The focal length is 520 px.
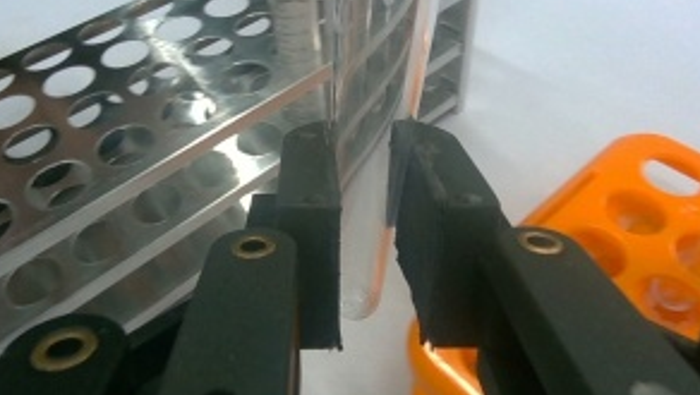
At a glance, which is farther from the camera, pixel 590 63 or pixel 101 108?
pixel 590 63

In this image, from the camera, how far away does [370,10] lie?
0.191 ft

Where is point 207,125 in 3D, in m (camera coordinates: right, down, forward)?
(-0.047, -0.024, 0.167)

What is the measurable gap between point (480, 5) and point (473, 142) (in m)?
0.126

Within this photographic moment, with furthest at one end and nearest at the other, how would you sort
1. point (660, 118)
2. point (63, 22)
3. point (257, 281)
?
point (63, 22)
point (660, 118)
point (257, 281)

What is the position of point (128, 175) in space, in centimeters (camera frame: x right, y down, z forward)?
(-6.7, -0.7, 15.5)

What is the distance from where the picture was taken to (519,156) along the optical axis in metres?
0.247

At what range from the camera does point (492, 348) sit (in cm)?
8.1

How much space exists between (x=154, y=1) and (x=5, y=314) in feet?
0.452

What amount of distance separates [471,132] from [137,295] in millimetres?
169

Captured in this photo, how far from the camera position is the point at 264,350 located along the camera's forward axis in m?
0.056

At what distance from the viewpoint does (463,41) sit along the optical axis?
23.6 cm

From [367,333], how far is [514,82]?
163 mm

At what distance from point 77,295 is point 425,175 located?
134 millimetres

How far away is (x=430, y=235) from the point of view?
0.083m

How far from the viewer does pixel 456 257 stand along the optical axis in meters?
0.082

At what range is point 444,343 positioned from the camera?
8.9 centimetres

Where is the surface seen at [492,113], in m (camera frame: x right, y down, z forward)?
(0.072, -0.043, 0.267)

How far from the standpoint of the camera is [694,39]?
29.7 cm

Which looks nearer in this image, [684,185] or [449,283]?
[449,283]

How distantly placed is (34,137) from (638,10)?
0.332m

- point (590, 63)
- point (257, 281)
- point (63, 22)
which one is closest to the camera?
point (257, 281)

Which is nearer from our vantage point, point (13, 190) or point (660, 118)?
point (13, 190)
